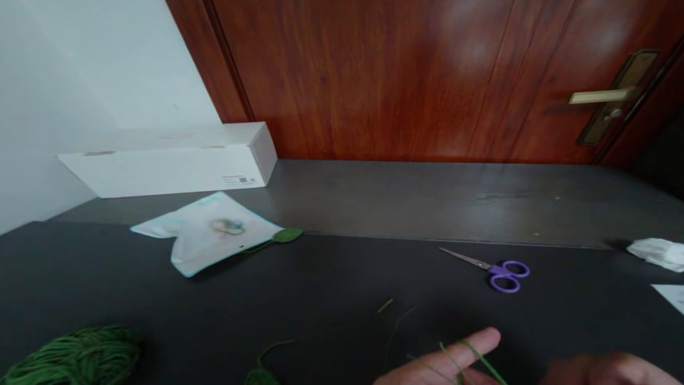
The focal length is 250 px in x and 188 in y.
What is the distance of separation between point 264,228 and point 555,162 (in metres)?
0.77

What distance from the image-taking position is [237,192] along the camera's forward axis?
2.020ft

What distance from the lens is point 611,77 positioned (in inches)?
20.05

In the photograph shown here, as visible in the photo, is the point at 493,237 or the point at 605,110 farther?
the point at 605,110

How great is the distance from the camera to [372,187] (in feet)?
1.86

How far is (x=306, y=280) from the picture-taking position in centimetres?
31.8

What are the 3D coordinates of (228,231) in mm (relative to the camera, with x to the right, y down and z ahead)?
(-188, 89, 442)

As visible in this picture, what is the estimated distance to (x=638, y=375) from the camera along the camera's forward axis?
0.10 metres

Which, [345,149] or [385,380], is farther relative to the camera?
[345,149]

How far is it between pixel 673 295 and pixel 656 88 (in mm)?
576

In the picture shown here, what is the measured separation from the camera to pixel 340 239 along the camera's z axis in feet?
1.30

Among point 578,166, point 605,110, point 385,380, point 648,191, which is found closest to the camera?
point 385,380

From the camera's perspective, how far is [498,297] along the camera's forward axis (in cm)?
26.0

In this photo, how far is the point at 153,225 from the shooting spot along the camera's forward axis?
1.320 feet

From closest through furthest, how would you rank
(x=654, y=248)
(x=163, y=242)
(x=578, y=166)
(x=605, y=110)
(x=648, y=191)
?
(x=654, y=248)
(x=163, y=242)
(x=648, y=191)
(x=605, y=110)
(x=578, y=166)

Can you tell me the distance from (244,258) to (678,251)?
59.2 centimetres

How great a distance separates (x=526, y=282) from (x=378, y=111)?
23.00 inches

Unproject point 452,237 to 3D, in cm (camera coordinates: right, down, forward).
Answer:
(17.6, 9.4, 37.7)

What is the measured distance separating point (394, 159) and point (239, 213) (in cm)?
47.0

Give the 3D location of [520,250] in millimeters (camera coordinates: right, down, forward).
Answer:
(261, 111, 333)

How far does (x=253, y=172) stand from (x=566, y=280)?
1.935 feet

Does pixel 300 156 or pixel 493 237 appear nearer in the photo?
pixel 493 237

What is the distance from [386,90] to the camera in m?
0.64
